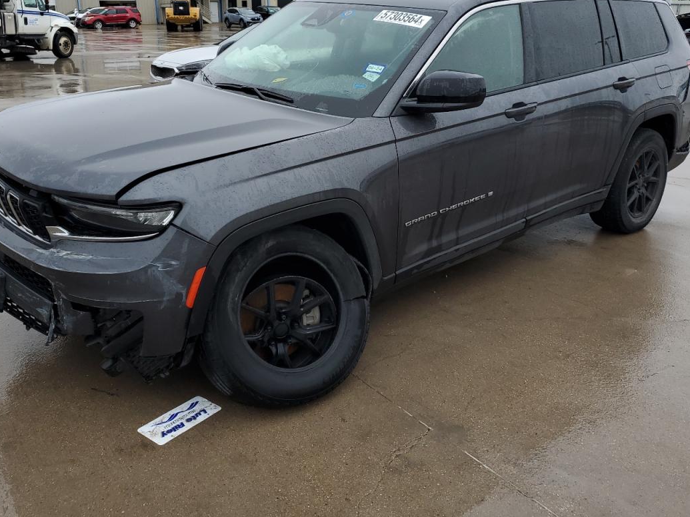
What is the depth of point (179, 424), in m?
2.941
